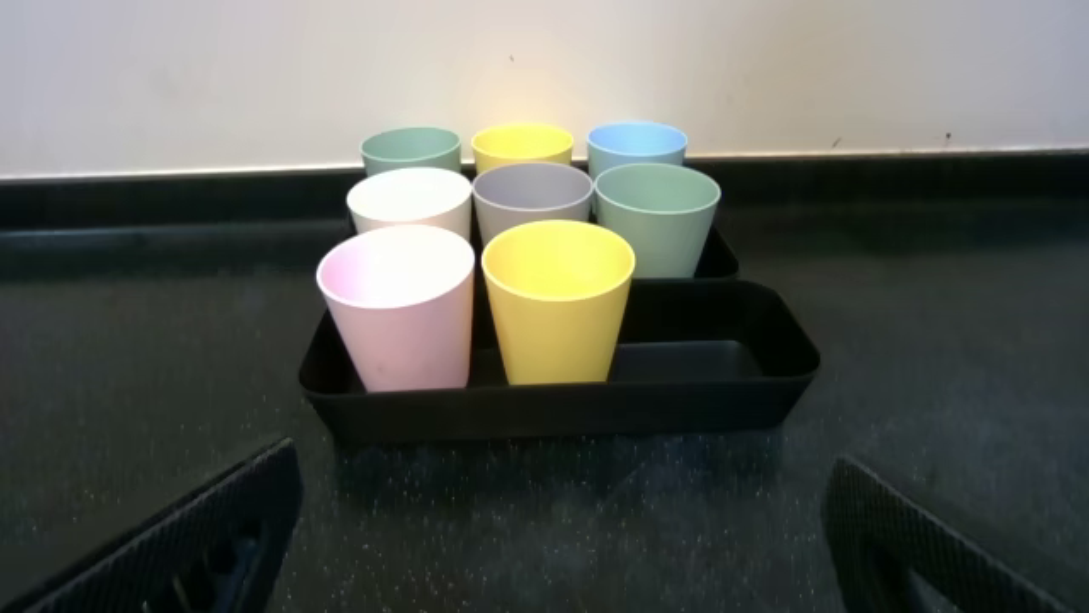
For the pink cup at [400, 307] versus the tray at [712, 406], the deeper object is the tray.
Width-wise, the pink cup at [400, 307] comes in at 2.6in.
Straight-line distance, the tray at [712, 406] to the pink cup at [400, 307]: 6.2in.
